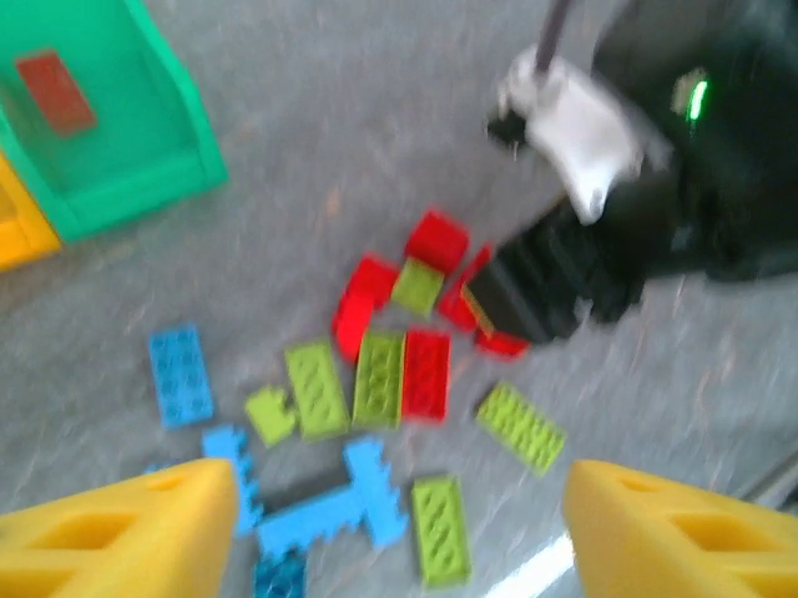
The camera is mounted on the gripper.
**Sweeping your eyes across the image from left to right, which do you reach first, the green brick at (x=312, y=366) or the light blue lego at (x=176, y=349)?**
the light blue lego

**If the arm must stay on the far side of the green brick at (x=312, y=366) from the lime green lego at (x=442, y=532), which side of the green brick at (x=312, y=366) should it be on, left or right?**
left

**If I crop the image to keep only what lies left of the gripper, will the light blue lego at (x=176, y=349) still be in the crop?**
yes

